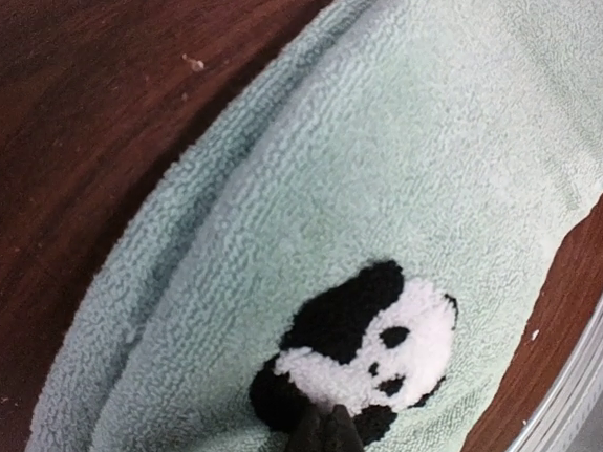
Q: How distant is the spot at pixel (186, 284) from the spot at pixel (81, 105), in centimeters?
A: about 4.7 centimeters
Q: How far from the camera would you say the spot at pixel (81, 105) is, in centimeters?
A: about 6.6 centimeters
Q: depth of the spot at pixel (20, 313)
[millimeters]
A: about 65 millimeters
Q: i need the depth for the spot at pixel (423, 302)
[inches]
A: about 3.7 inches
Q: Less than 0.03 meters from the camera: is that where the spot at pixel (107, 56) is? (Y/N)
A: N
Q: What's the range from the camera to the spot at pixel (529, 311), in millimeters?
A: about 121 millimeters
